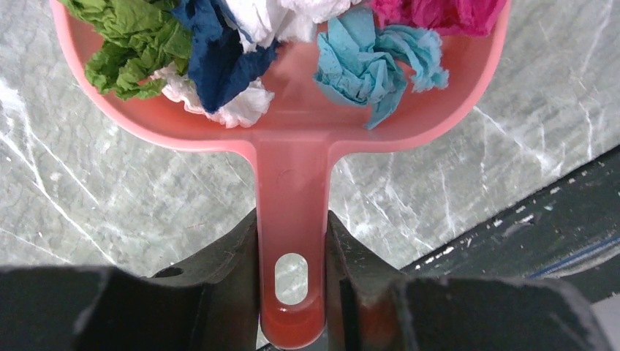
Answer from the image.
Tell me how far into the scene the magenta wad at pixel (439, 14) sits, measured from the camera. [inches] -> Roughly 3.8 in
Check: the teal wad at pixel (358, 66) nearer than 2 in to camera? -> No
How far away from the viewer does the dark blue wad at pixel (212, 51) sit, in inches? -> Roughly 3.6 in
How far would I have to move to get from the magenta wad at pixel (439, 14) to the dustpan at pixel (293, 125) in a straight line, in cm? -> Roughly 6.0 cm
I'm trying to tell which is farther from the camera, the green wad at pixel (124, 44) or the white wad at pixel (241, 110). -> The white wad
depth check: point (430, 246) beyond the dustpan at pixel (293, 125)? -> Yes
